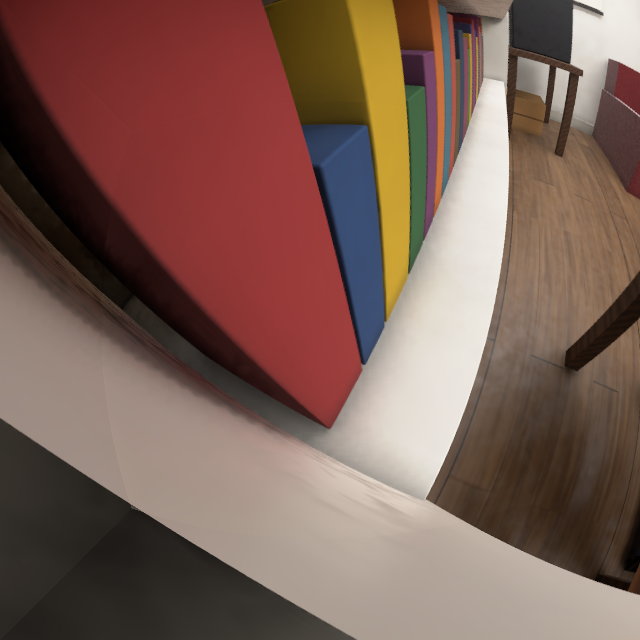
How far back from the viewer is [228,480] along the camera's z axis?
2.9cm

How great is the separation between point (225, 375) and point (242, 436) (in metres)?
0.284

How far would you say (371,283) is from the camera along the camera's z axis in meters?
0.224

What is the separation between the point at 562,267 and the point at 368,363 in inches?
44.39

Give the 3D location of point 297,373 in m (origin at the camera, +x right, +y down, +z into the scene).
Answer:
(-0.013, 0.031, 0.161)

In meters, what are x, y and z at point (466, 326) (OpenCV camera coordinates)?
(0.173, 0.008, 0.299)

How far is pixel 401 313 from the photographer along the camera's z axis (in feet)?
1.075

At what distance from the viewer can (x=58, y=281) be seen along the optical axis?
69mm

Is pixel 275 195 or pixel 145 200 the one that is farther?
pixel 275 195

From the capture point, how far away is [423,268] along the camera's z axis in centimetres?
35.5

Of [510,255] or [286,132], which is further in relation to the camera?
[510,255]

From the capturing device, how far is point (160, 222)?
0.061m

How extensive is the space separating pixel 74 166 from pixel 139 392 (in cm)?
5.4

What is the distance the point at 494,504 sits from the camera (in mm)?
532

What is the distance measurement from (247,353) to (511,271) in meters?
1.109

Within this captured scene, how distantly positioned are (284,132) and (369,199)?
3.69 inches

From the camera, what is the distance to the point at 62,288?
0.065 m

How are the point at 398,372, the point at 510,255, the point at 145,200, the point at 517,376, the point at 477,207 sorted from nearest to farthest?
1. the point at 145,200
2. the point at 398,372
3. the point at 477,207
4. the point at 517,376
5. the point at 510,255

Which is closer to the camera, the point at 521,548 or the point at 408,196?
the point at 408,196

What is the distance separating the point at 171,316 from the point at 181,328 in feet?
0.117

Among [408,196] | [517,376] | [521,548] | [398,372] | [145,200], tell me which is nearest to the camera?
[145,200]

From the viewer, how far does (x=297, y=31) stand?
0.094 meters

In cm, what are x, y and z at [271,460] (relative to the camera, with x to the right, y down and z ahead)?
(-1.2, 3.4, 6.1)
